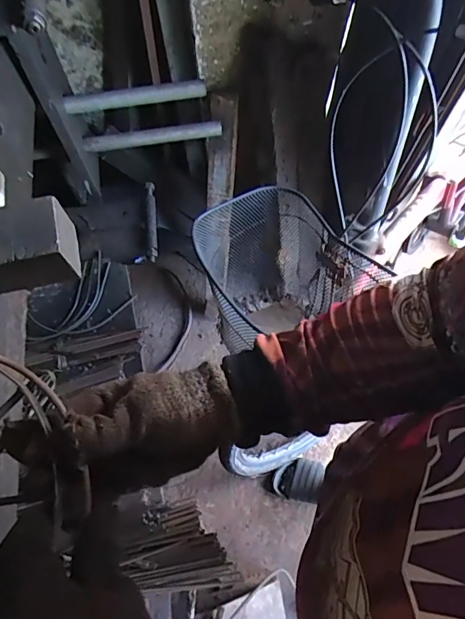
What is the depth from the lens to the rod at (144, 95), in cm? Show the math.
Edge pixels: (64, 106), (205, 88)
Actual span across the line of sight ≈ 23.6 cm
Span in pixels = √((205 − 64)² + (106 − 88)²) = 142 px
Focal length ≈ 440 px
Depth = focal length × actual span / span in pixels = 440 × 23.6 / 142 = 73.1 cm
